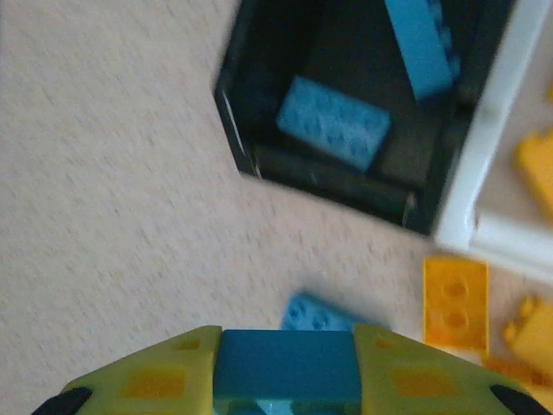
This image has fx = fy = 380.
Question: Tell me if the surface at <58, 292> is beyond 200 mm from the camera.
Answer: yep

Question: Depth reading at the surface at <128, 32>? A rough figure will do. Reply in plain English.
Answer: Around 325 mm.

Question: i need the depth for the surface at <123, 395>
A rough figure will do. Reply in plain English.
Answer: About 66 mm.

Question: In this picture, how far from the camera is the surface at <319, 162>? A rough figure will do. Reply in plain English.
Answer: Somewhere near 205 mm.

Question: Estimate depth: the surface at <549, 390>. A rough figure will do. Reply in plain English.
Answer: About 170 mm.

Question: Quick one: depth of the surface at <177, 198>? A rough figure will do. Reply in plain English.
Answer: Roughly 300 mm from the viewpoint.

Question: What's the distance between the surface at <123, 395> and the surface at <128, 32>? A rough figure will do. Reply in plain English.
Answer: roughly 334 mm

